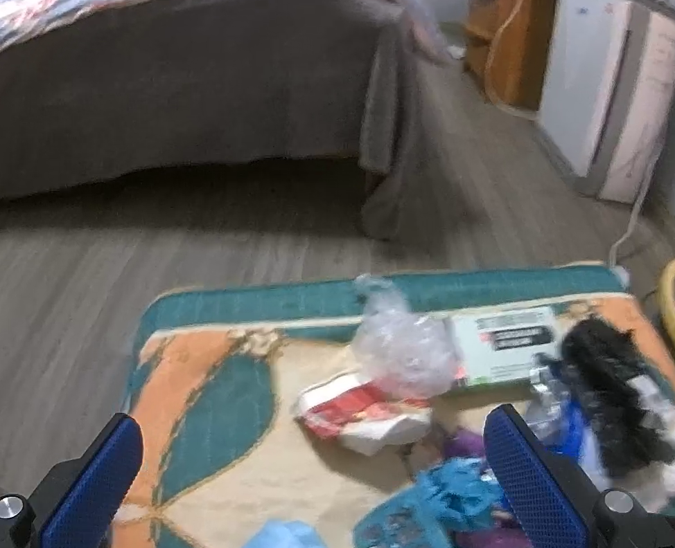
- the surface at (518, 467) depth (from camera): 9 centimeters.
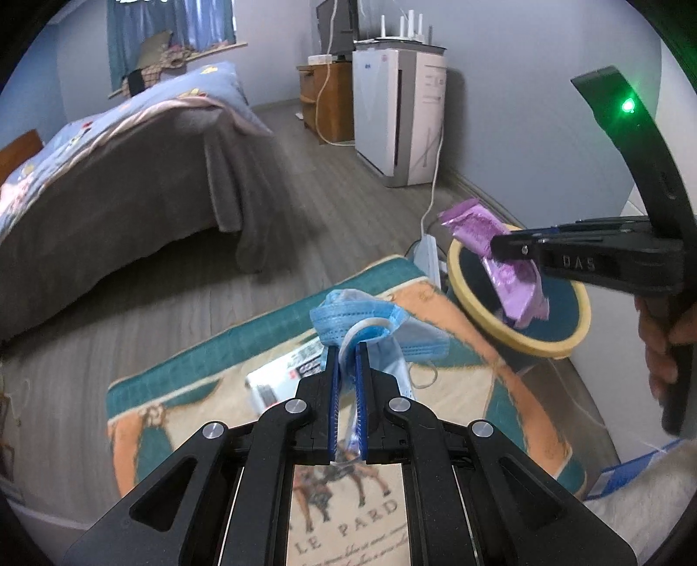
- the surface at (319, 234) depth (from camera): 83 centimeters.
